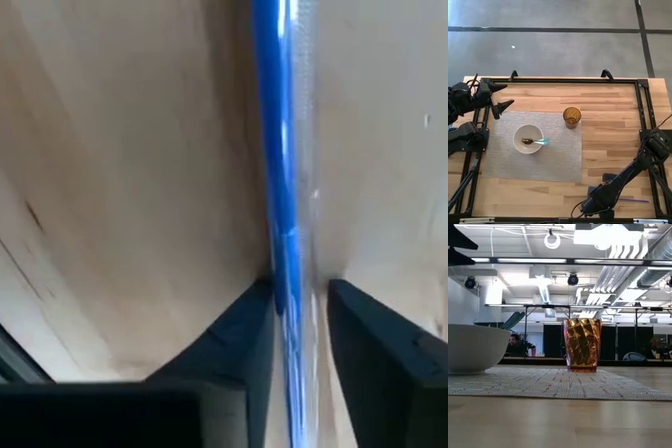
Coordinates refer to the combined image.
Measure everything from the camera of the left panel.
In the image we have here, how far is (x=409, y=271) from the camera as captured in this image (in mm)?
96

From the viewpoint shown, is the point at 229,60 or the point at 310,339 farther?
the point at 310,339

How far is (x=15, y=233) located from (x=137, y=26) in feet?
0.204

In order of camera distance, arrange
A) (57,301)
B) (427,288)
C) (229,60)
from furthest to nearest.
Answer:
(57,301)
(427,288)
(229,60)

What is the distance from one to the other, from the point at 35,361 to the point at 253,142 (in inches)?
4.37

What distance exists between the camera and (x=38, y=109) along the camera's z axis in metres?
0.086

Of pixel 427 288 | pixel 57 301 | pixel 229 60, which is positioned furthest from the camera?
pixel 57 301

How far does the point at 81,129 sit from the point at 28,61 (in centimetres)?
1.5

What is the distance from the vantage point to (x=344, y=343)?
0.088 m

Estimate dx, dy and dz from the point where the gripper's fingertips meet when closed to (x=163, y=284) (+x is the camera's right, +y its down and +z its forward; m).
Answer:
(-0.038, -0.002, 0.006)

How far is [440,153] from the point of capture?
7.8cm

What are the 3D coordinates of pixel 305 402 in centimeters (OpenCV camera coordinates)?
(2.6, 5.8, 12.8)

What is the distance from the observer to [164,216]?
0.325 ft

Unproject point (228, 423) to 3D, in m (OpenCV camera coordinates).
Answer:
(0.001, 0.023, 0.047)

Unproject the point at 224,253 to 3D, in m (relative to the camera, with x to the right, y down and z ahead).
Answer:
(0.001, 0.007, 0.103)

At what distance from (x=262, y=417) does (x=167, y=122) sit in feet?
0.206

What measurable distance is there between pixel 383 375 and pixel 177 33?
0.070m

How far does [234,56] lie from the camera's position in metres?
0.076

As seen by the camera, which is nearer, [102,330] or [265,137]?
[265,137]

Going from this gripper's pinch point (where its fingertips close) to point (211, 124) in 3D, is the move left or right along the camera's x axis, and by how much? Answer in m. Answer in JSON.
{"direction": "left", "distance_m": 0.024}

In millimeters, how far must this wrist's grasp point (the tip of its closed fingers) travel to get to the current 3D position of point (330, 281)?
9

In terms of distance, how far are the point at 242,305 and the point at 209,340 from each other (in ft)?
0.055

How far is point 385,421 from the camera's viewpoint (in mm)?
66

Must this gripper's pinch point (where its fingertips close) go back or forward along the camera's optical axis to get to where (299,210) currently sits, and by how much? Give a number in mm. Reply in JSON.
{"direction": "back", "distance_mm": 19}

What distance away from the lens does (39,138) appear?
9.0cm

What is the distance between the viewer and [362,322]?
75 mm
